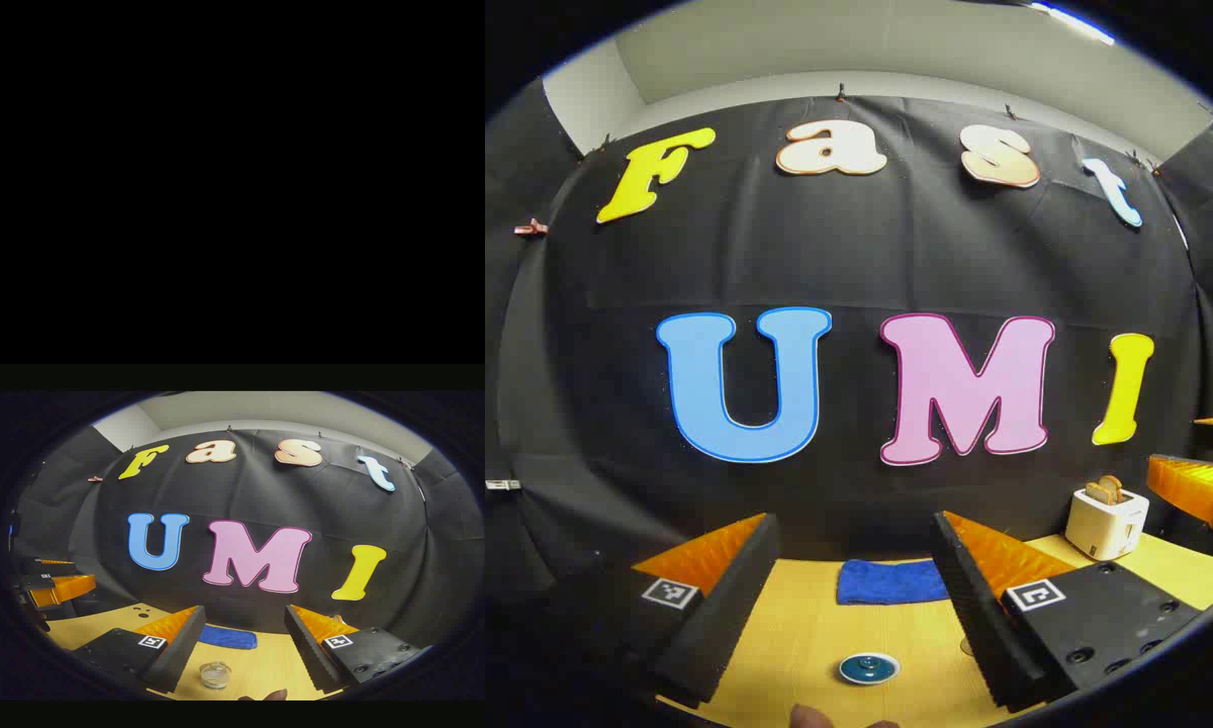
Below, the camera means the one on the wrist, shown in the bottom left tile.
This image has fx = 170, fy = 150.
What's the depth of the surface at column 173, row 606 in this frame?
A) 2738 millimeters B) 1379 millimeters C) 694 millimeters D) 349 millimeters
C
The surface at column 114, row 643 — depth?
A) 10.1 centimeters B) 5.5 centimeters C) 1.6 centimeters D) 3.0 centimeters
B
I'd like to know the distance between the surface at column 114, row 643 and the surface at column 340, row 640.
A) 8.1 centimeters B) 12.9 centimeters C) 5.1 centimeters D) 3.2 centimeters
B
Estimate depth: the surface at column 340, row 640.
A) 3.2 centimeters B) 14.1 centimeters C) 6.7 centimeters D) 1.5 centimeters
C
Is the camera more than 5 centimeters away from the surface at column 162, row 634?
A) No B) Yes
B
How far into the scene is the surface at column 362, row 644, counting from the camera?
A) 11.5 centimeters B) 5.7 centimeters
B
